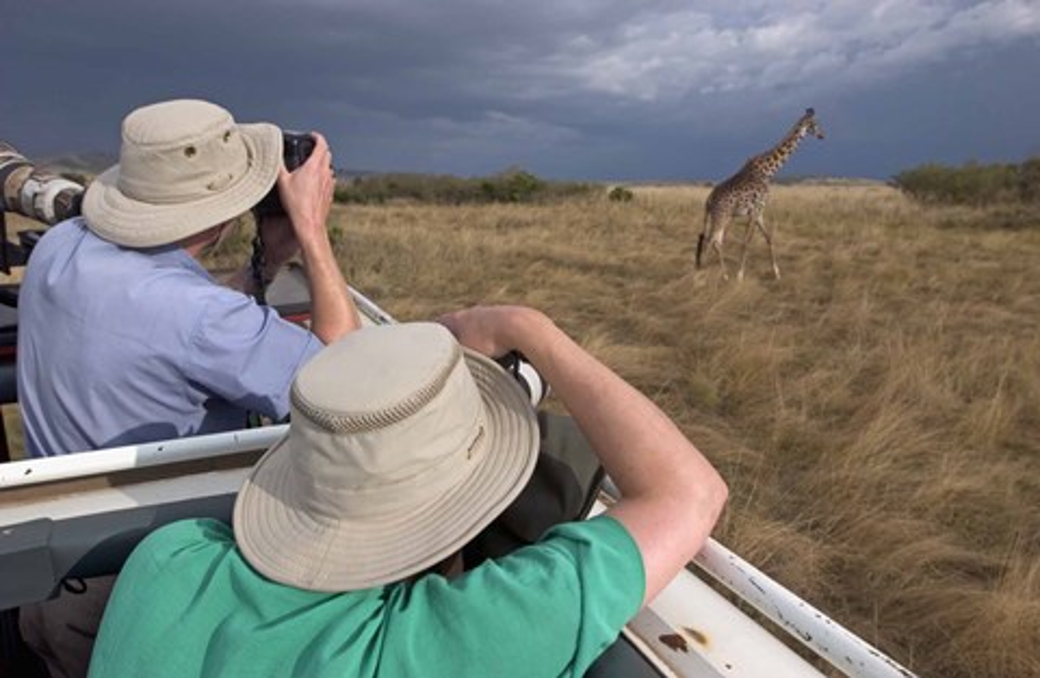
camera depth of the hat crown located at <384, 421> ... 115 cm.
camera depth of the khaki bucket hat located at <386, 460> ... 117 cm.
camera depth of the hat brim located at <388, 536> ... 120 cm.
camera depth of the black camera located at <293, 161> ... 208 cm.
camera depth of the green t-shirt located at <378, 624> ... 113 cm.
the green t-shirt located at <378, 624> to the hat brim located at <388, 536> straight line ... 10 cm.
